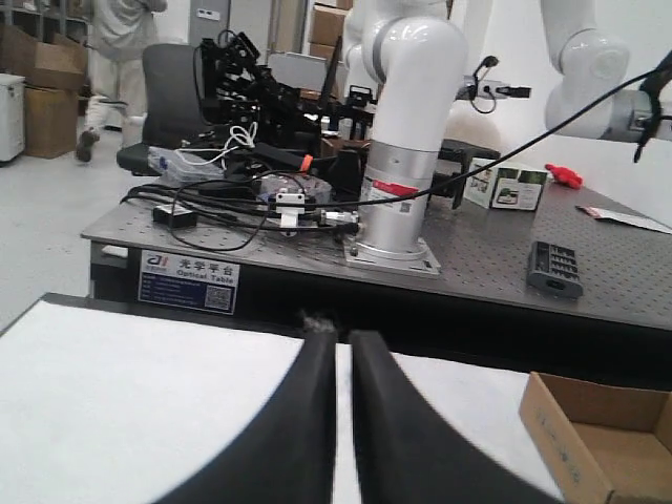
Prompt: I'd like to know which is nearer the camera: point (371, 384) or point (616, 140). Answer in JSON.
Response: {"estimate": "point (371, 384)"}

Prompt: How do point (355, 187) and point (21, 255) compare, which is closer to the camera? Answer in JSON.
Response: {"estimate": "point (355, 187)"}

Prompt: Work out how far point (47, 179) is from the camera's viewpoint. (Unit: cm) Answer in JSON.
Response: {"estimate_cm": 356.6}

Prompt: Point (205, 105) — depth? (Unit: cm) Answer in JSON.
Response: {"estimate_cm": 107.3}

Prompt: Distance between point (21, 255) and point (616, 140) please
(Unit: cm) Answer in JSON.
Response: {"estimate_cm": 248.2}

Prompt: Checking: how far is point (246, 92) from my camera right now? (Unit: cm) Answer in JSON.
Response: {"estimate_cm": 114.2}

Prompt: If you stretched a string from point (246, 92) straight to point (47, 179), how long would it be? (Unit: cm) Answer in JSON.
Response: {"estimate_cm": 300.2}

